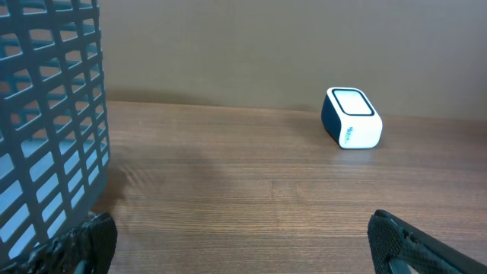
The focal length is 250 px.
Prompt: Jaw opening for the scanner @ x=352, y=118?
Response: 4.7 inches

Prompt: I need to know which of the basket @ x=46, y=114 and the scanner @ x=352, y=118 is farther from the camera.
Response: The scanner

